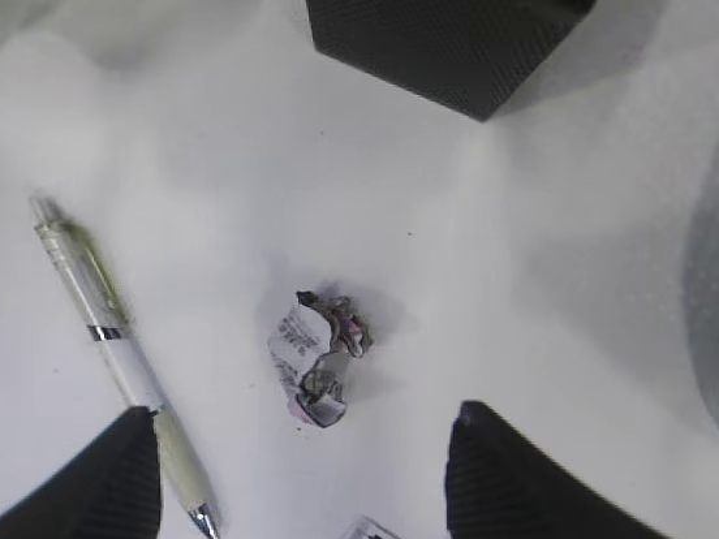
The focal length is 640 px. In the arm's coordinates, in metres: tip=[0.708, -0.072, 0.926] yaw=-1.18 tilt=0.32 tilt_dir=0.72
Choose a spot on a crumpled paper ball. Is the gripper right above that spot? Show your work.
Crumpled paper ball: pixel (321, 354)
Going straight down, the gripper lands at: (323, 325)
Offset right in the image ~ -0.001 m
Offset up in the image ~ -0.010 m
Image right, in the arm's axes = (cos(yaw), sin(yaw)) = (cos(-1.18), sin(-1.18)) = (0.381, -0.925)
Image up, in the arm's axes = (-sin(yaw), cos(yaw)) = (0.925, 0.381)
Move = offset right * image right + offset up * image up = -0.001 * (0.381, -0.925) + (-0.010) * (0.925, 0.381) = (-0.010, -0.003) m
New position = tip + move = (0.708, -0.072) + (-0.010, -0.003) = (0.698, -0.075) m
Length of the move = sqrt((-0.010)**2 + (-0.003)**2) = 0.010 m
Lined up (within 0.02 m)? 0.010 < 0.02, so yes
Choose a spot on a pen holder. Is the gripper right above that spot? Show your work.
Pen holder: pixel (446, 46)
Going straight down, the gripper lands at: (323, 325)
Offset right in the image ~ 0.035 m
Offset up in the image ~ 0.086 m
Image right, in the arm's axes = (cos(yaw), sin(yaw)) = (cos(-1.18), sin(-1.18)) = (0.381, -0.925)
Image up, in the arm's axes = (-sin(yaw), cos(yaw)) = (0.925, 0.381)
Move = offset right * image right + offset up * image up = 0.035 * (0.381, -0.925) + 0.086 * (0.925, 0.381) = (0.093, 0.000) m
New position = tip + move = (0.708, -0.072) + (0.093, 0.000) = (0.801, -0.072) m
Length of the move = sqrt(0.093**2 + 0.000**2) = 0.093 m
Lined up (within 0.02 m)? 0.093 >= 0.02, so no
